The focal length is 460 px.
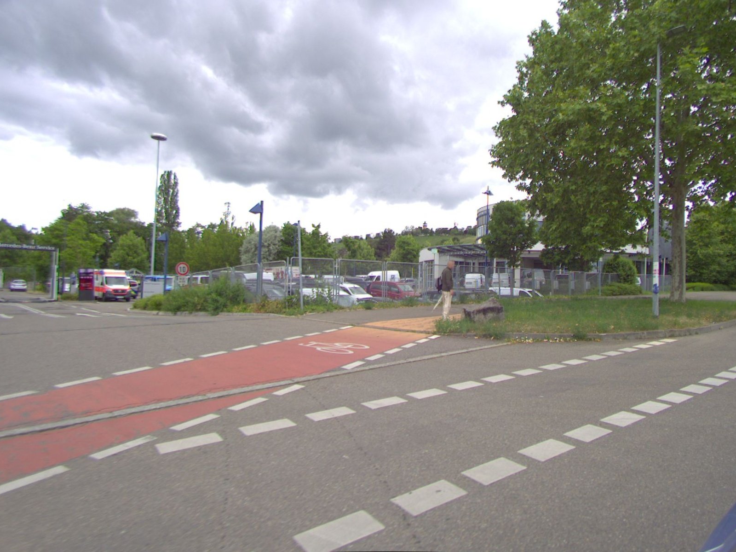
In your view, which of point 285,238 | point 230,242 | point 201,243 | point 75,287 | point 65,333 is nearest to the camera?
point 65,333

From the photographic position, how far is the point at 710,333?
10.9m

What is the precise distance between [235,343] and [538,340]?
21.3 feet

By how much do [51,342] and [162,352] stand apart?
8.04 feet

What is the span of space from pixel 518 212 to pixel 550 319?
2912 cm

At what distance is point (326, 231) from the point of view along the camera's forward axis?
6258 cm

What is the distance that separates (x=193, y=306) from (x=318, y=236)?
42.1 meters

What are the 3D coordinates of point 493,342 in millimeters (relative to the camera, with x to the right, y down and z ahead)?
(2703, 1376, 9732)

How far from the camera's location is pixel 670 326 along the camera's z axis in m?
10.9

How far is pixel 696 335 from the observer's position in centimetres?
1064

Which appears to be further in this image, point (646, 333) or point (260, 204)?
point (260, 204)

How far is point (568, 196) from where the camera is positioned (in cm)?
1643

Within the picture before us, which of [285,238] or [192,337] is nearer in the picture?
[192,337]

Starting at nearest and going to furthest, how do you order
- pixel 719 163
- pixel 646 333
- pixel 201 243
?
1. pixel 646 333
2. pixel 719 163
3. pixel 201 243

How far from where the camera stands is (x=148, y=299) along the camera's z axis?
24.3 m

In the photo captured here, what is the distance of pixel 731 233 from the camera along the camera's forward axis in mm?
55385

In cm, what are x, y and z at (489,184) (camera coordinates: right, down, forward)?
(1117, -815, 4146)

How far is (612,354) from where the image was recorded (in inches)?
322

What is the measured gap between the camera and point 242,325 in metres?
11.3

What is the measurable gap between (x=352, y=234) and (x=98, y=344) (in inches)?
1923

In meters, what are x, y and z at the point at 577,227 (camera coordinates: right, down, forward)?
(9.70, -2.16, 20.76)

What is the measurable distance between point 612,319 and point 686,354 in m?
3.04

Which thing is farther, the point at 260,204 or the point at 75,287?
the point at 75,287
